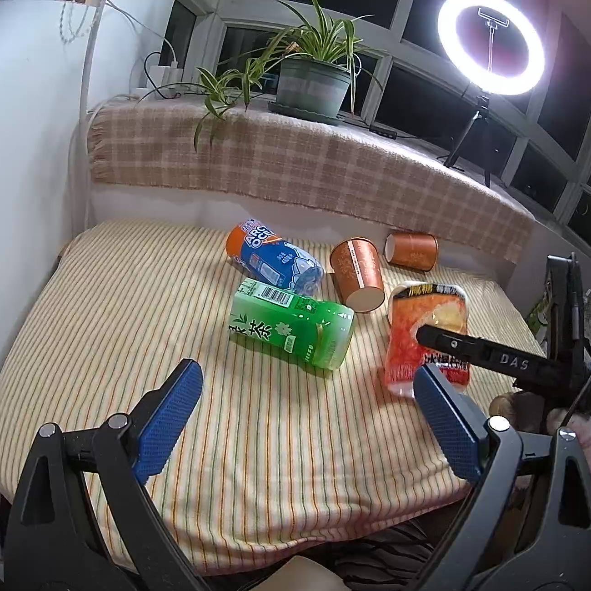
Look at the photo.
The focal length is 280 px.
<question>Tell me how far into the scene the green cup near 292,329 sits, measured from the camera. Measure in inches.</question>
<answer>10.2 inches or so.</answer>
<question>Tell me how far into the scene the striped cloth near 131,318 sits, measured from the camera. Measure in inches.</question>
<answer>10.7 inches or so.</answer>
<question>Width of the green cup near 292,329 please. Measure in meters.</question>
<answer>It's about 0.056 meters across.</answer>
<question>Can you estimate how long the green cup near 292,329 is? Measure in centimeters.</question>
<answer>That's around 11.8 centimeters.</answer>
